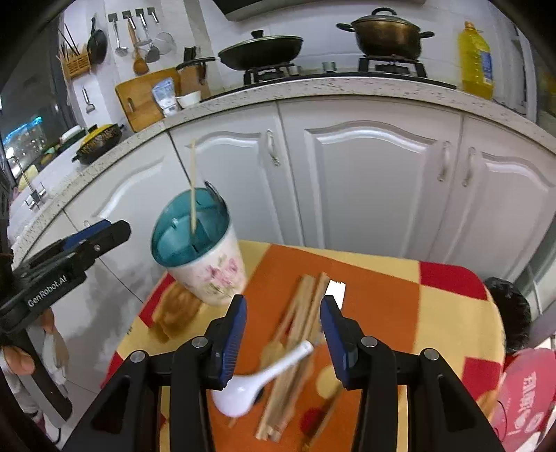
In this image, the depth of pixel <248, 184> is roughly 27 inches.
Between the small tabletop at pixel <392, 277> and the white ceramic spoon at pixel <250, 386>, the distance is 10 inches.
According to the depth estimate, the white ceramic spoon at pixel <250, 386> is 8 inches from the camera.
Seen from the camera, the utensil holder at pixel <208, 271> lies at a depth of 10 inches.
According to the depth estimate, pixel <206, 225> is 12 inches from the camera.
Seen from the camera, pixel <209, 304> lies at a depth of 13 inches.
